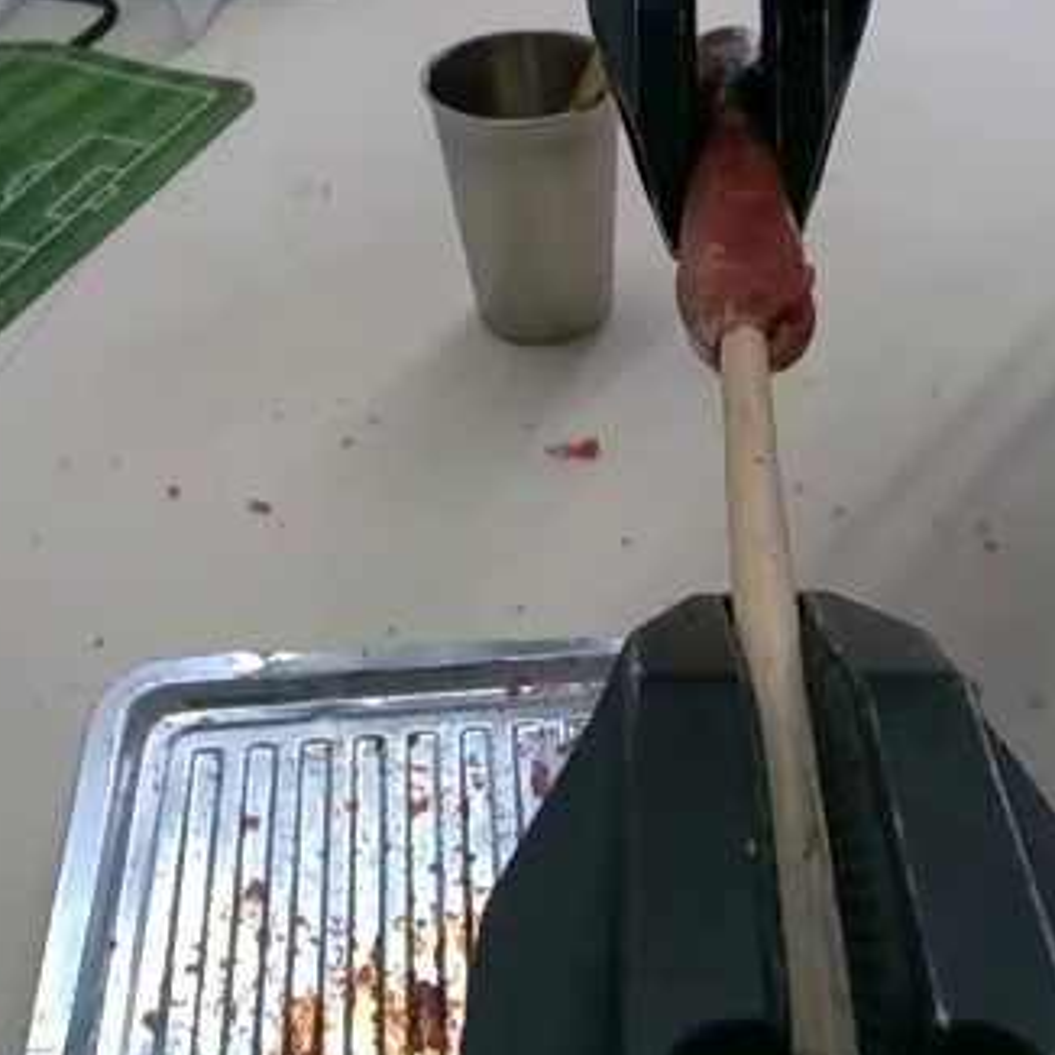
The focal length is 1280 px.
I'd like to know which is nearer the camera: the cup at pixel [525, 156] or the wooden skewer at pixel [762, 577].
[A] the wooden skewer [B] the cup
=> A
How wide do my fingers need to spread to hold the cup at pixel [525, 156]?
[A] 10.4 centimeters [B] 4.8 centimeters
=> B
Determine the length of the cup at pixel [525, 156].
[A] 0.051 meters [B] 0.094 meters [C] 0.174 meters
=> B
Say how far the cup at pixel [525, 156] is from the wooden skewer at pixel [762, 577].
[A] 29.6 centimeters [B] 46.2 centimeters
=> A
